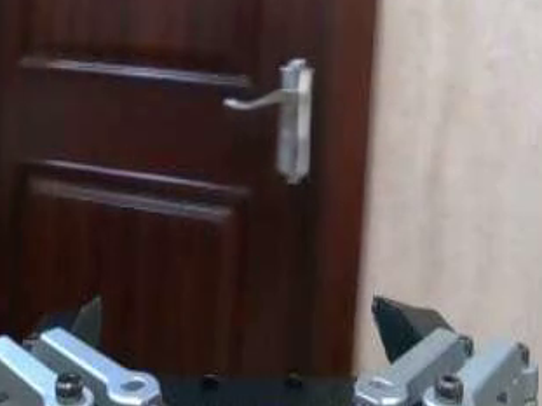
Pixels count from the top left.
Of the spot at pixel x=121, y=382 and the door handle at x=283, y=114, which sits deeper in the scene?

the door handle at x=283, y=114

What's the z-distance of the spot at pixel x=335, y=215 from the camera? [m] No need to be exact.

around 0.80 metres

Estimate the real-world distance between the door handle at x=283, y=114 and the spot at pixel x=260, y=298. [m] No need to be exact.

around 0.23 metres

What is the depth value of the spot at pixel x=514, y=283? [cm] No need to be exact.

around 79 centimetres

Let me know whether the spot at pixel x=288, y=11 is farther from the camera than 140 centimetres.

no

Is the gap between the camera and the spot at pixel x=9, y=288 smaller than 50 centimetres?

no

